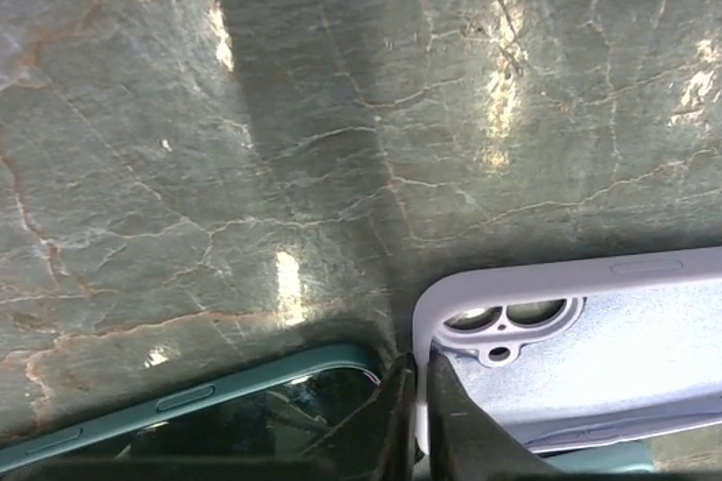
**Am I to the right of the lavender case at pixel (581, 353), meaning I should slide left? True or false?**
false

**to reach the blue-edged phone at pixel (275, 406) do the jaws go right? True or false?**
false

